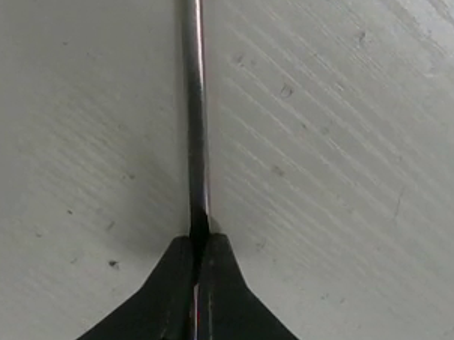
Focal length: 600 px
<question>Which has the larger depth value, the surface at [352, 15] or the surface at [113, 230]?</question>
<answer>The surface at [113, 230] is the more distant one.</answer>
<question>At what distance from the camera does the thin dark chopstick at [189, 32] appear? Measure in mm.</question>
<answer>Roughly 130 millimeters.</answer>
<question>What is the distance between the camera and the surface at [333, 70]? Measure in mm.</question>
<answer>Roughly 134 millimeters.</answer>
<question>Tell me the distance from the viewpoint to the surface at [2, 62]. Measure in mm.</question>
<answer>The camera is 132 millimeters from the surface at [2, 62].</answer>
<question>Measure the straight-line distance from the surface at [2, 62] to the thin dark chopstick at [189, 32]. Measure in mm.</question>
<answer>Looks like 43 millimeters.</answer>
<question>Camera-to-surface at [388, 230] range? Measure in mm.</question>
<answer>Somewhere near 150 millimeters.</answer>
